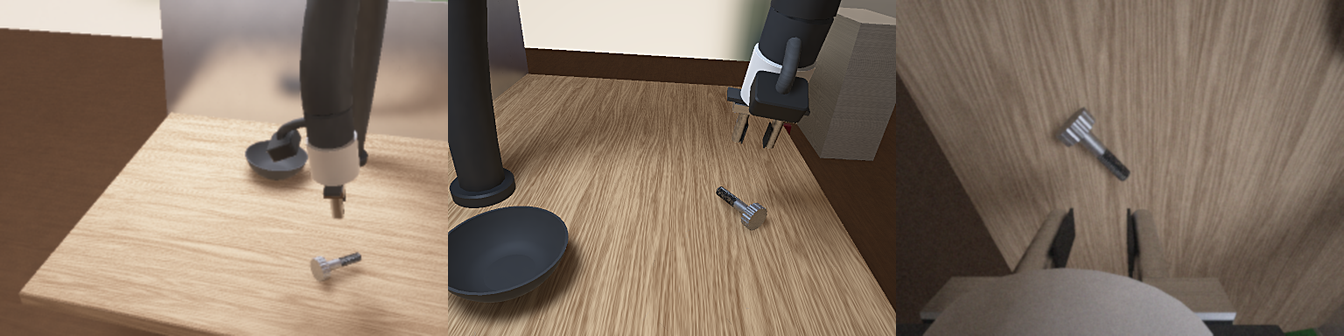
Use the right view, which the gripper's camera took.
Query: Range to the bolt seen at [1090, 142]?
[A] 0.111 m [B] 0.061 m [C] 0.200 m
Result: C
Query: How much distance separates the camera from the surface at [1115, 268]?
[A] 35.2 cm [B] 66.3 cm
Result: A
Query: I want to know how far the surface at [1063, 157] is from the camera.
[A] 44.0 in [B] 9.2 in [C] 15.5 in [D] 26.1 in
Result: B
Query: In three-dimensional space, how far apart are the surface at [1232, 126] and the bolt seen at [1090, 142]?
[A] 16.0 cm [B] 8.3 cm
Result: A
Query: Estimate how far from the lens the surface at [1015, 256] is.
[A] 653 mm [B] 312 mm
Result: B
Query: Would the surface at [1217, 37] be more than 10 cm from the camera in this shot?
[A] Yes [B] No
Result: A
